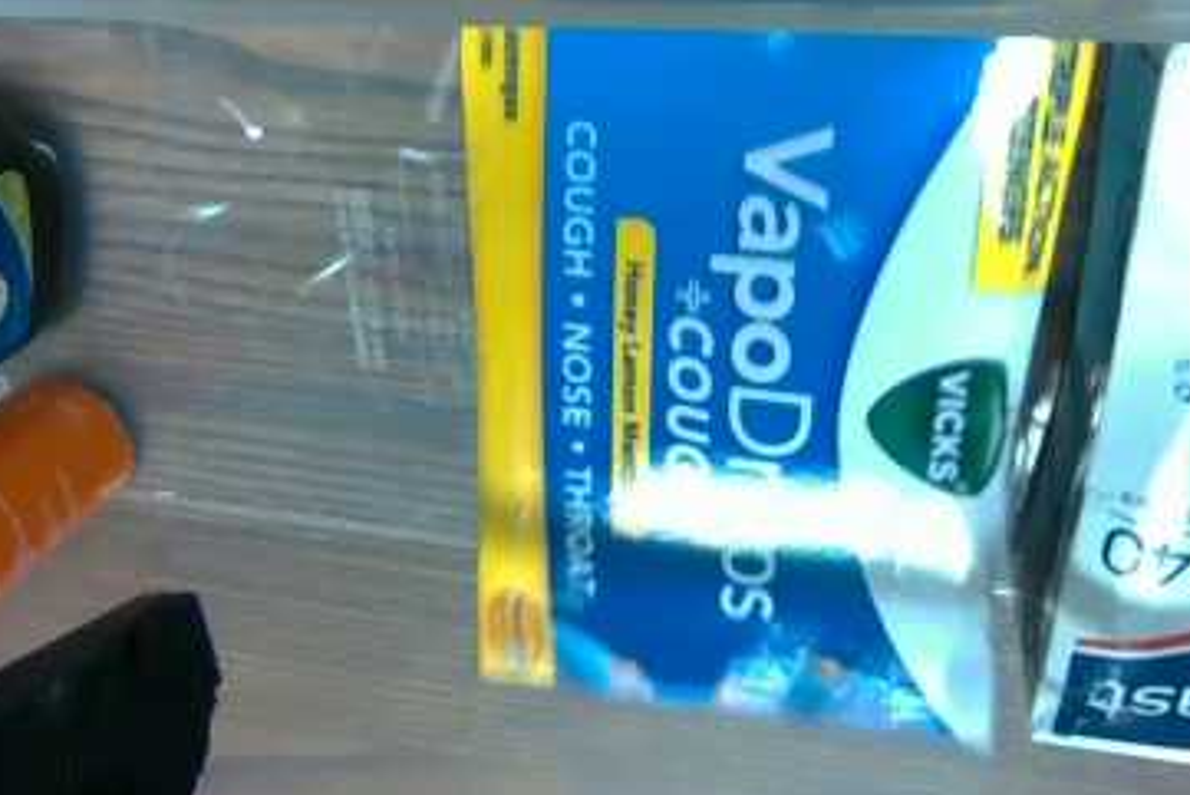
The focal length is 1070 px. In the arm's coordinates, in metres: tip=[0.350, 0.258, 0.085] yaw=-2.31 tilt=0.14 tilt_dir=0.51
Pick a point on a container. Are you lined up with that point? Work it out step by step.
Container: pixel (235, 51)
Where the gripper would land: (759, 374)
Error right in the image ~ -0.093 m
Error up in the image ~ 0.033 m
Image right, in the arm's axes = (cos(yaw), sin(yaw)) = (cos(-2.31), sin(-2.31)) = (-0.674, -0.739)
Image up, in the arm's axes = (-sin(yaw), cos(yaw)) = (0.739, -0.674)
Move = error right * image right + error up * image up = -0.093 * (-0.674, -0.739) + 0.033 * (0.739, -0.674) = (0.087, 0.046) m
Goal = tip + move = (0.350, 0.258) + (0.087, 0.046) = (0.437, 0.304) m
Length of the move = sqrt(0.087**2 + 0.046**2) = 0.098 m
Lined up (within 0.02 m)? 0.098 >= 0.02, so no
